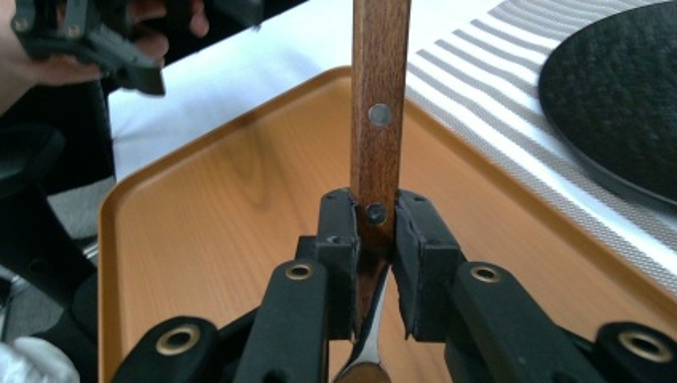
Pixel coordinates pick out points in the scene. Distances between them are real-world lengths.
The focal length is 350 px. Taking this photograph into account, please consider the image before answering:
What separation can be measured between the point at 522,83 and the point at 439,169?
4.48 inches

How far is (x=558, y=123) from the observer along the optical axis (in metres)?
0.221

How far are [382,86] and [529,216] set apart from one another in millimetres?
165

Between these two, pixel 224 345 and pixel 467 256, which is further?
pixel 467 256

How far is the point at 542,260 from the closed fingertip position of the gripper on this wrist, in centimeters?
12.9

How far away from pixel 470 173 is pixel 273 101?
19.4cm

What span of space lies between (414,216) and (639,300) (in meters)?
0.153

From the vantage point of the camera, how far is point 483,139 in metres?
0.254

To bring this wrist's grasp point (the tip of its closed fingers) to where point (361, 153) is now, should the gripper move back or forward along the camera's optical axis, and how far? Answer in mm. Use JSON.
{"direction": "back", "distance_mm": 30}

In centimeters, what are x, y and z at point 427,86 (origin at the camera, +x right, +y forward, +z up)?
(8.0, 30.9, 9.3)

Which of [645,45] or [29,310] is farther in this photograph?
[29,310]

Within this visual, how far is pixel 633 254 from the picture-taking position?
0.181 metres

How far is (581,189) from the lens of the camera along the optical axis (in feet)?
0.691

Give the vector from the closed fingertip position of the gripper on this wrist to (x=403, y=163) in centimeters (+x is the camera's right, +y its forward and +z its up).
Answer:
(3.9, 14.2, 2.7)

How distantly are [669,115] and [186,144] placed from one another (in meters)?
0.365

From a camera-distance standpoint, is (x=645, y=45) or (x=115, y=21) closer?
(x=115, y=21)

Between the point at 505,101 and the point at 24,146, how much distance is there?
421 mm

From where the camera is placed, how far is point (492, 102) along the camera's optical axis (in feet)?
0.904

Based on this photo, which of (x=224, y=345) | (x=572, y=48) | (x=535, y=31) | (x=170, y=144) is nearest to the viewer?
(x=224, y=345)

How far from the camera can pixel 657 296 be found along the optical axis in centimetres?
15.8

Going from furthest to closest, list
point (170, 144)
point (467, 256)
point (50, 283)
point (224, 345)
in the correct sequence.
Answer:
1. point (50, 283)
2. point (170, 144)
3. point (467, 256)
4. point (224, 345)

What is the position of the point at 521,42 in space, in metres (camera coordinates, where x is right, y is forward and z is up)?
(0.167, 0.314, 0.136)

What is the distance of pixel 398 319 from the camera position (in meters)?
0.186

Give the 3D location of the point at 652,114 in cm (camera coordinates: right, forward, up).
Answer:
(20.4, 22.4, 5.0)

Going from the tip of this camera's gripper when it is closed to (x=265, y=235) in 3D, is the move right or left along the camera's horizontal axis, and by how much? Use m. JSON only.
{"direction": "left", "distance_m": 0.059}

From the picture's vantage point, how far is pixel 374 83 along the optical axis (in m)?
0.080

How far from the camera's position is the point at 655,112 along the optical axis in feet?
0.735
